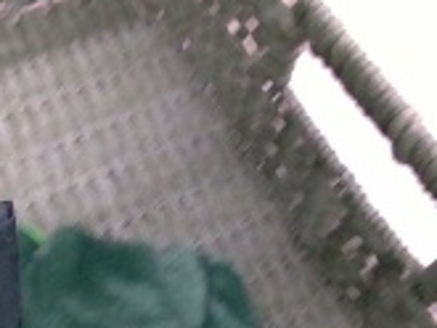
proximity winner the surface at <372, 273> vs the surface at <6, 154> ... the surface at <372, 273>
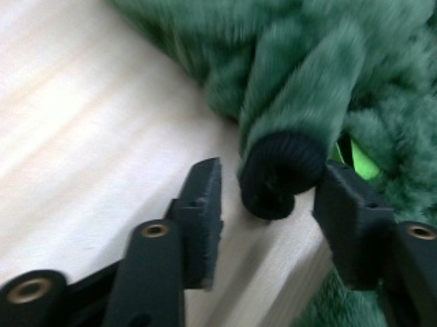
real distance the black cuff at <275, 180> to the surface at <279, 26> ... 6.8 cm
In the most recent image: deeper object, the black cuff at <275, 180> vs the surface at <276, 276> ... the surface at <276, 276>
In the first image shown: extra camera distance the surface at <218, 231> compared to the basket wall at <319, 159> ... 4.2 cm
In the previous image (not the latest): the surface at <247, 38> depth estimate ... 22.3 cm
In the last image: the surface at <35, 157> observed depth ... 14.3 cm
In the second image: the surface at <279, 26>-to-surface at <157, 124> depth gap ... 3.2 cm
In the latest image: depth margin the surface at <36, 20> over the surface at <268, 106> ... 7.2 cm
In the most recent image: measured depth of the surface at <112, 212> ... 13.5 cm
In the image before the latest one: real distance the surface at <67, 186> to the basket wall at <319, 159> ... 11.7 cm
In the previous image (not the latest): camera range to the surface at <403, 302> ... 20.1 cm
